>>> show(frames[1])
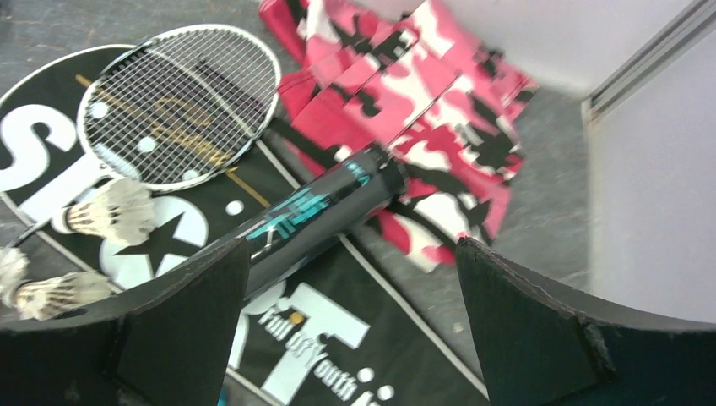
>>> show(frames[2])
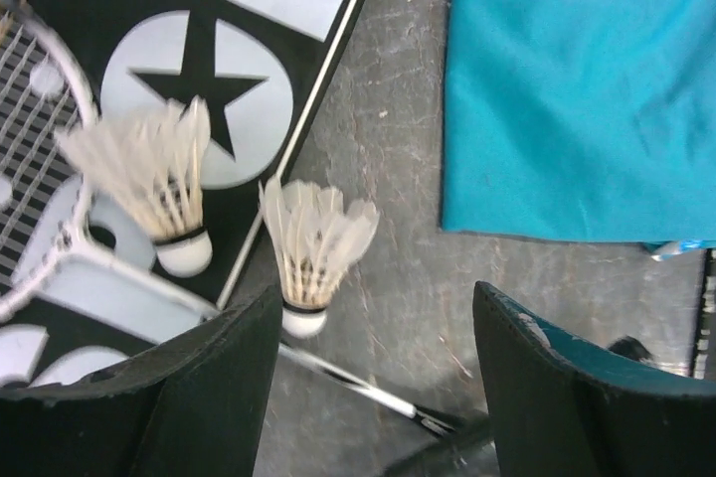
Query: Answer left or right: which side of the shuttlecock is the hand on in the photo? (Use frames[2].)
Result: Right
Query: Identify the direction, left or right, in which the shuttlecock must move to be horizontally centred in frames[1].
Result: Right
